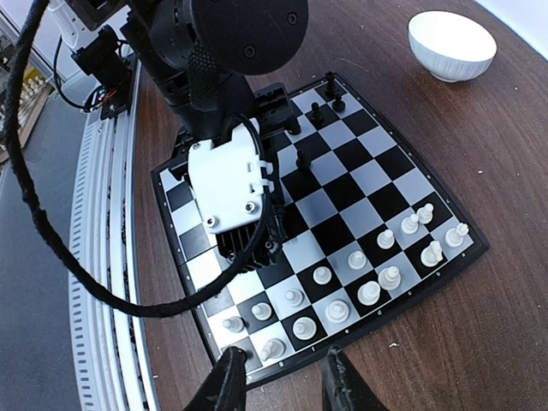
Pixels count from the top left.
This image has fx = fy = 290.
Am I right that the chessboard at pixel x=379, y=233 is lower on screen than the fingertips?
no

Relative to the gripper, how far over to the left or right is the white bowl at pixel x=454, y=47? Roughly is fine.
right by 10 inches

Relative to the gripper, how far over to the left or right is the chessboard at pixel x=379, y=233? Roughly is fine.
right by 4 inches

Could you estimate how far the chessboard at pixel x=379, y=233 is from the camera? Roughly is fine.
roughly 10 inches

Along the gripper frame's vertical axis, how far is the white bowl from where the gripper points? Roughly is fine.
up by 6 inches

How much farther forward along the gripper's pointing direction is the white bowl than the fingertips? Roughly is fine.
roughly 13 inches

